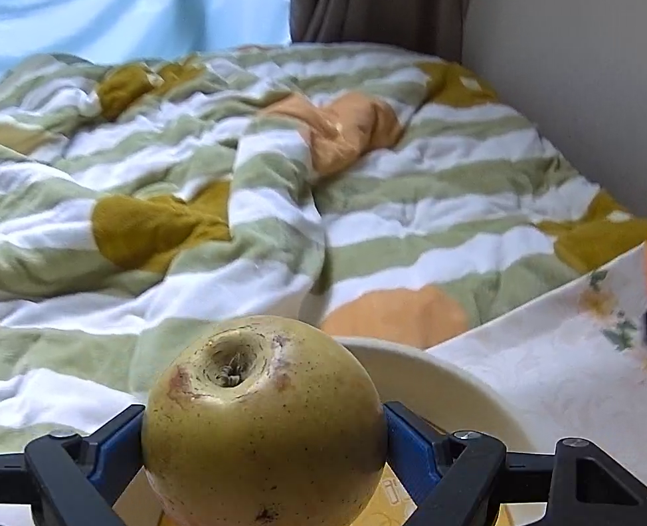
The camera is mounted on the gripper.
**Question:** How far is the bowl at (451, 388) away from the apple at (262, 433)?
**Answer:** 13.7 cm

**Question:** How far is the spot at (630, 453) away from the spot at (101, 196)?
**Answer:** 59.3 cm

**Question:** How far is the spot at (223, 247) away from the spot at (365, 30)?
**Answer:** 96.8 cm

